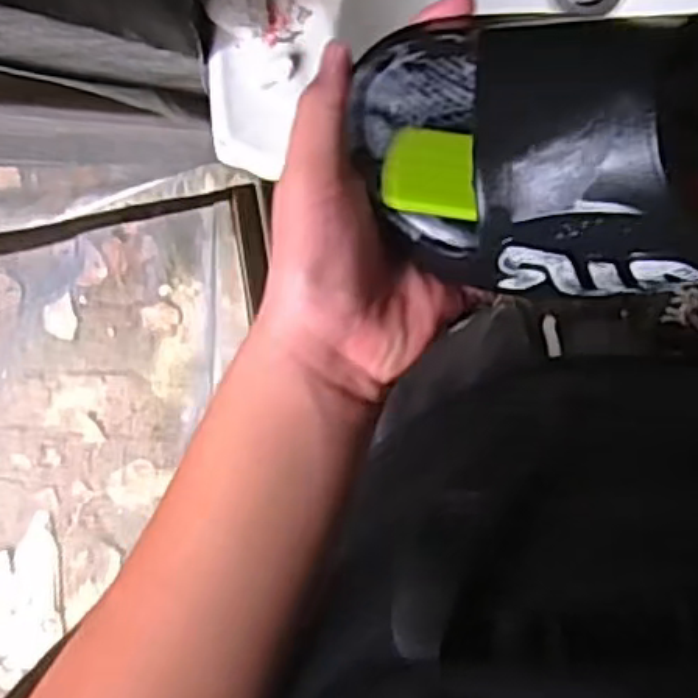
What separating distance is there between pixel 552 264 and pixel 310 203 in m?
0.099

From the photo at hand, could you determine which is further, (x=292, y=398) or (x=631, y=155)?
(x=292, y=398)

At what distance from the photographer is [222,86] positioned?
26.63 inches

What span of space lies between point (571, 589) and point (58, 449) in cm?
147.7

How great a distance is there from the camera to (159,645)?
1.186ft

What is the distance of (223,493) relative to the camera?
37.5 centimetres

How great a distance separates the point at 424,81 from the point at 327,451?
162 mm

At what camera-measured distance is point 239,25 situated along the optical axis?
0.643m

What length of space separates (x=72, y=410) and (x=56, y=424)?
0.114 feet

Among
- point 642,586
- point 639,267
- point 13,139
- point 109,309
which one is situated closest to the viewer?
point 642,586

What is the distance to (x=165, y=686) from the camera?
14.06 inches

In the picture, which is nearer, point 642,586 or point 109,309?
point 642,586

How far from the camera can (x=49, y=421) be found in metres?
1.642

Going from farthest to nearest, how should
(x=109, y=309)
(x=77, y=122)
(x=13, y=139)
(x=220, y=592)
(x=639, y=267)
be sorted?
(x=109, y=309) → (x=77, y=122) → (x=13, y=139) → (x=220, y=592) → (x=639, y=267)

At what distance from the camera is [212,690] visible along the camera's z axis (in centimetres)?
35.8

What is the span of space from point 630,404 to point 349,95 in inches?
7.63

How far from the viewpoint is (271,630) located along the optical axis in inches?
14.43

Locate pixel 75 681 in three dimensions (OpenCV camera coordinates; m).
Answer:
(-0.103, 0.125, 0.371)

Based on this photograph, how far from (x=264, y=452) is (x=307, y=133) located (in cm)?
13.3

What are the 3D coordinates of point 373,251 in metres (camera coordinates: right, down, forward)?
(0.010, -0.041, 0.373)

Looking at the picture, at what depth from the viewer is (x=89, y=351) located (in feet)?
5.263

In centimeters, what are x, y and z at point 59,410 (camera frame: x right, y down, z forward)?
(-50.5, 10.1, 164.2)
